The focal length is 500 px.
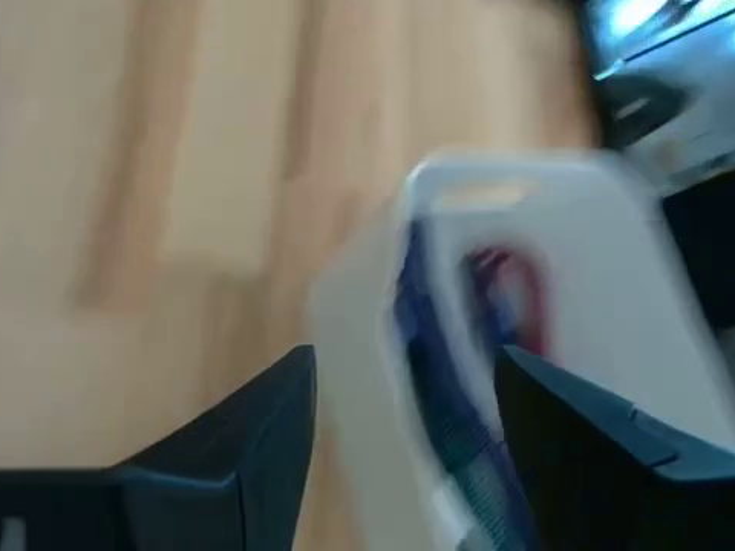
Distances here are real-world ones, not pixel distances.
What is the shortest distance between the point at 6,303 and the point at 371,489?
0.13 m

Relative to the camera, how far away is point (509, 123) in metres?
0.34

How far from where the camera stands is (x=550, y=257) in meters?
0.28

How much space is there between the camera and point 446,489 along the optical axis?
20.7cm

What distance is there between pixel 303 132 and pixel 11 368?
0.494 ft

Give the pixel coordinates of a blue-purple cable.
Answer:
[438, 352]

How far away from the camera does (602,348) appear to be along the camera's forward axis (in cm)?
26.9

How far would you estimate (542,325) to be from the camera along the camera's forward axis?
0.28 meters

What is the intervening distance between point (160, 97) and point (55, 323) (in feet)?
0.32

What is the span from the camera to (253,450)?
6.2 centimetres

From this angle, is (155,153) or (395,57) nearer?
(155,153)

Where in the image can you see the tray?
(645,262)

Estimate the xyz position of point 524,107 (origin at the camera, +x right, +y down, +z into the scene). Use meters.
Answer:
(0.113, -0.120, 0.356)

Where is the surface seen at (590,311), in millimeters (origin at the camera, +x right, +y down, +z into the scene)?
(123, 20, 274)

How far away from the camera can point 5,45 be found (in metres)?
0.17

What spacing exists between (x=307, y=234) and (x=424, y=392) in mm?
86

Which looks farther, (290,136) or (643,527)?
(290,136)

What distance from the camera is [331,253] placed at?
221 mm

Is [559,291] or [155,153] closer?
[155,153]
